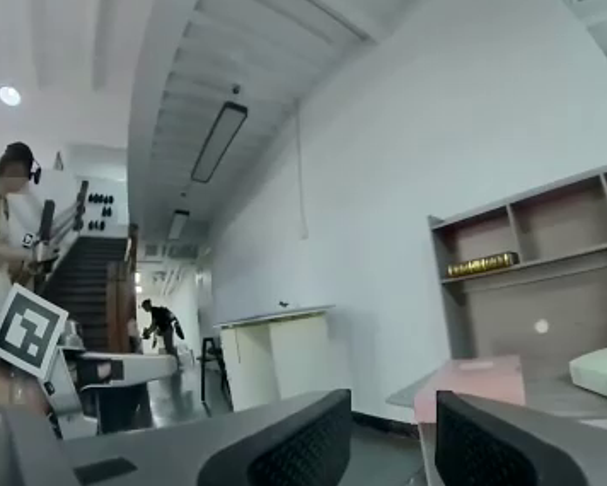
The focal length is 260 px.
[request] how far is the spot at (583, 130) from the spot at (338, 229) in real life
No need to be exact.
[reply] 1.4 m
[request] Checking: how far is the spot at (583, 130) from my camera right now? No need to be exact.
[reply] 0.5 m
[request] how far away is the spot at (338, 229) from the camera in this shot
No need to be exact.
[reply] 1.6 m
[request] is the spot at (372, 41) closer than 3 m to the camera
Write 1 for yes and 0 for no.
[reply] 1
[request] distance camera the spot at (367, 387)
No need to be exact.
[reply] 1.3 m
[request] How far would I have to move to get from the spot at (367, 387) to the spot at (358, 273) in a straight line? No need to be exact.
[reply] 0.7 m
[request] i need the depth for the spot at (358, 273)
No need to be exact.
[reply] 1.4 m
